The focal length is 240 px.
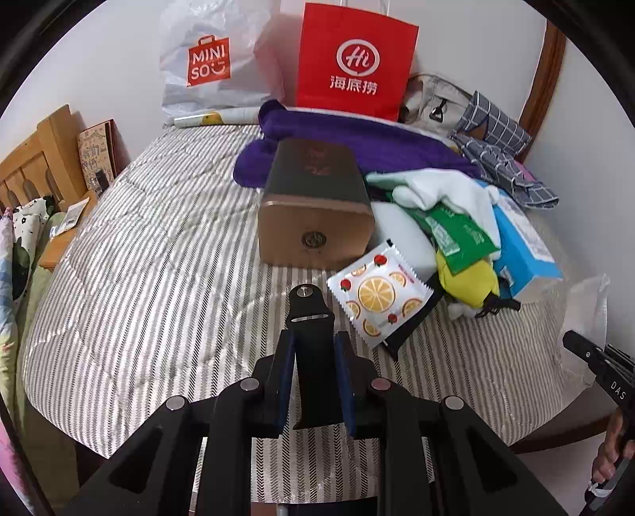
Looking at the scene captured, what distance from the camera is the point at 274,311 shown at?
0.176 metres

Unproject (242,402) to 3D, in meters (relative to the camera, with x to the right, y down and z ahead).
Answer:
(-0.022, 0.039, 0.066)

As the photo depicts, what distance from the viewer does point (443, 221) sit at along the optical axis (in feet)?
0.613

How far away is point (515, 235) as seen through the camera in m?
0.187

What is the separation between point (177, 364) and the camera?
141 millimetres

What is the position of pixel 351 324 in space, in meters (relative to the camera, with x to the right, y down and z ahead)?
(0.028, 0.036, 0.178)

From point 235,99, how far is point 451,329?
48.9cm

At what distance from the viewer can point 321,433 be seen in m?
0.129

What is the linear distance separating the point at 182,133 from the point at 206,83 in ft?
0.352

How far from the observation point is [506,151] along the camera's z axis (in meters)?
0.426

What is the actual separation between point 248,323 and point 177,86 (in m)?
0.469

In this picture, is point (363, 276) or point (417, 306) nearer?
point (417, 306)

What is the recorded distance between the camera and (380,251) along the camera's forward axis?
0.183 metres

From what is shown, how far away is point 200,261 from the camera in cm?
19.3

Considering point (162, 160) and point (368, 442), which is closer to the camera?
point (368, 442)

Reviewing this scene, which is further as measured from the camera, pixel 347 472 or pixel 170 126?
pixel 170 126

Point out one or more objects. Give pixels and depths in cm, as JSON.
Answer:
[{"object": "black strap", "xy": [312, 349], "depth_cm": 11.5}, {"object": "gold box", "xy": [315, 222], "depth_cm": 16.2}]

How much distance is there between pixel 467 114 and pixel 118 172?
0.981 m
